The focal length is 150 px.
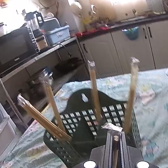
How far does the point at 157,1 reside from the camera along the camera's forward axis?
1626 millimetres

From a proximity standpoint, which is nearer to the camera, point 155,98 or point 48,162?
point 48,162

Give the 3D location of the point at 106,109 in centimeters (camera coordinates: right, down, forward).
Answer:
(4.4, 4.9, 28.2)

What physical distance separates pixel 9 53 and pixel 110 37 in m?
1.125

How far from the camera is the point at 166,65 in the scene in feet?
5.006

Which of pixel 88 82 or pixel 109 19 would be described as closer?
pixel 88 82

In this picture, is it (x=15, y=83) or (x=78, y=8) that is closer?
(x=15, y=83)

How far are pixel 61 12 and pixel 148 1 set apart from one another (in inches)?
49.11

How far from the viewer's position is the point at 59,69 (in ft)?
5.982

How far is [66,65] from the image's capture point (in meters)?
1.772

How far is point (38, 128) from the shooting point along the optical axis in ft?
1.788

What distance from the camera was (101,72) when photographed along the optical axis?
6.333 feet

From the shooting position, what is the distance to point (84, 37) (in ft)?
5.893

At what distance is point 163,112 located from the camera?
346 millimetres

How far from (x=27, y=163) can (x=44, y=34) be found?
1.237 meters

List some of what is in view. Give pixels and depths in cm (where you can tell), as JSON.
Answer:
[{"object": "stick", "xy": [115, 158]}, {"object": "microwave", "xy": [12, 50], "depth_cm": 102.3}]

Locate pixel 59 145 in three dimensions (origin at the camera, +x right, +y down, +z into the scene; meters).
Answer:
(-0.051, 0.117, 0.266)

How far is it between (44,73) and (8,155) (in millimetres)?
909
